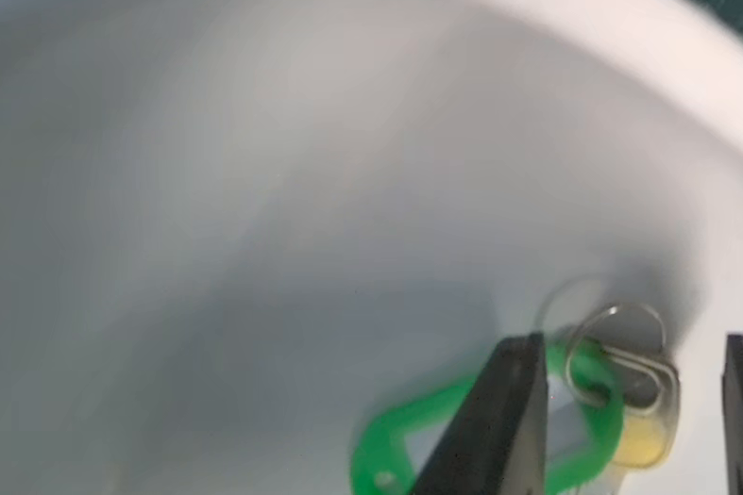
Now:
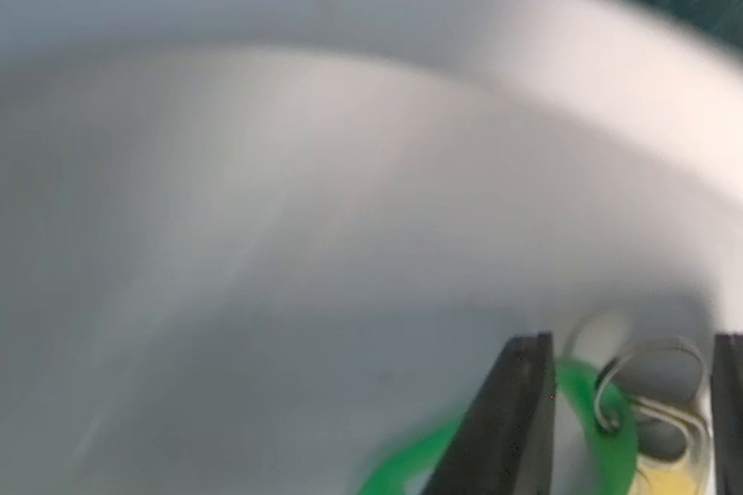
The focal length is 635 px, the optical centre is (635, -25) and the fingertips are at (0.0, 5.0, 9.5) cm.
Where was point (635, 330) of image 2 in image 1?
[613, 291]
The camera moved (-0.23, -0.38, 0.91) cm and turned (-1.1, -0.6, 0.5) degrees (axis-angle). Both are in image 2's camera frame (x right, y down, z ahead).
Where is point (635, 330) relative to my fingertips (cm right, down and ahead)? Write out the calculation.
Same point in image 1: (613, 291)
Lens distortion: small
Without the rotation = (613, 291) rotated by (1.1, 0.6, -0.5) degrees = (623, 276)
Disparity in y = 276 − 330 = -54 px
Pixels from centre = 276 − (-25) = 301 px
Depth = (focal length × move down − pixels from centre × move ahead) ÷ disparity = (635 × (-0.38) − 301 × 0.91) ÷ (-54) = (-241.3 − 273.91) ÷ (-54) = -515.21 ÷ (-54) = 9.5 cm
Right of the camera ≈ 0.0 cm
Down from the camera ≈ 5.0 cm
Offset = (right, down, depth) − fingertips = (0.0, 5.0, 9.5) − (0.0, 5.0, 9.5) = (0.0, 0.0, 0.0) cm
Between the fingers? yes
